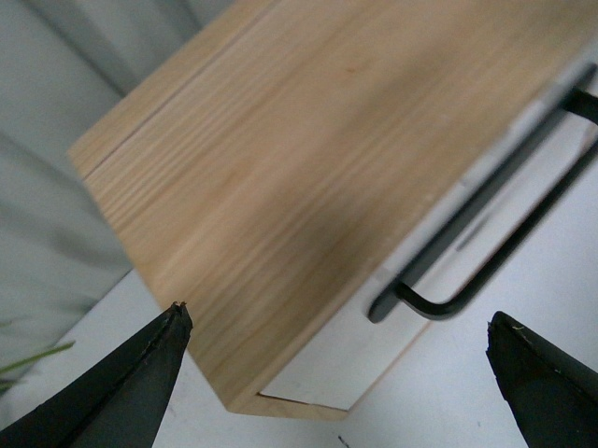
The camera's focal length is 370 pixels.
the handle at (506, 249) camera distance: 18.0 centimeters
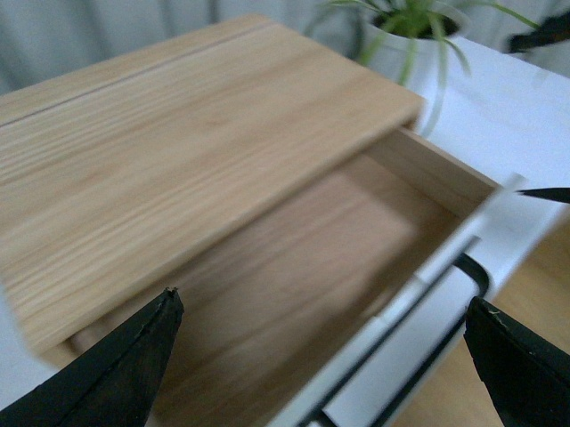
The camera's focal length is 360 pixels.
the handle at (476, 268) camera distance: 28.0 centimeters
